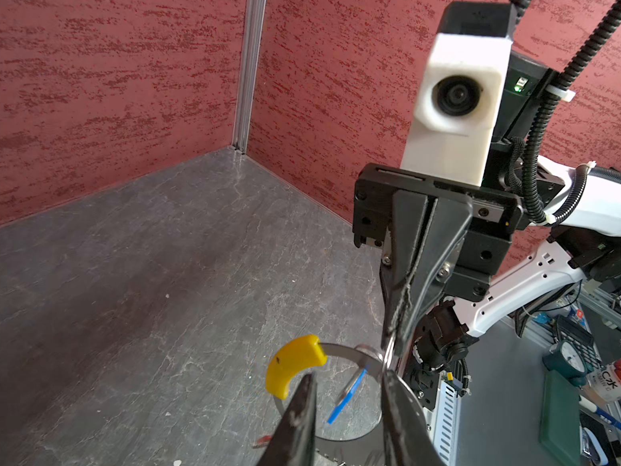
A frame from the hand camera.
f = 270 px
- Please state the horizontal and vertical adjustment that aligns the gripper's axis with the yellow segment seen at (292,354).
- 2.8 centimetres to the left; 2.6 centimetres down
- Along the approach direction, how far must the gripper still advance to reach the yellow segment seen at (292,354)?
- about 3.6 centimetres
